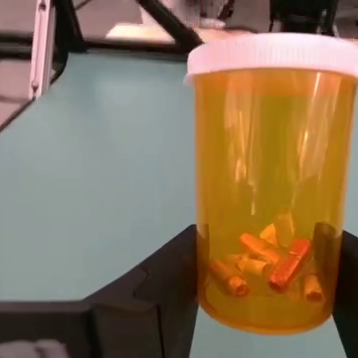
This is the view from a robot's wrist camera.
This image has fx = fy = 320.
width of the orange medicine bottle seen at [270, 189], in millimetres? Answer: 39
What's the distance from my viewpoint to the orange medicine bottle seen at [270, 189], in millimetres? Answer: 76
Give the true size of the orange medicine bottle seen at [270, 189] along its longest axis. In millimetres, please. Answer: 69
